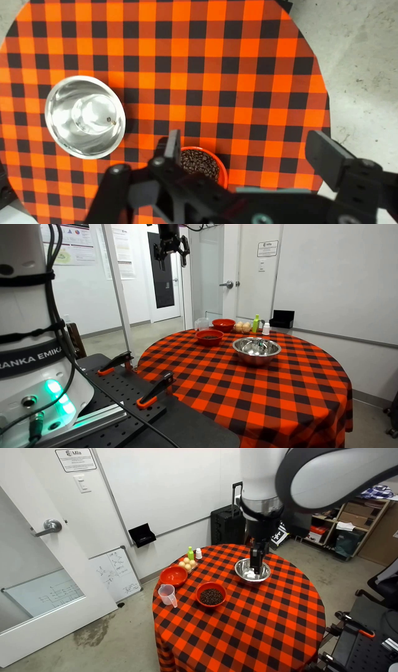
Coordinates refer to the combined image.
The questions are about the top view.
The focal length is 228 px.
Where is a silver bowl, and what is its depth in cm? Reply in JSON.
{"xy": [66, 125], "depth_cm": 57.8}
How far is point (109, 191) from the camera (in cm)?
9.2
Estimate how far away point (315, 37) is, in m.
1.177
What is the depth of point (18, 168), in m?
0.674
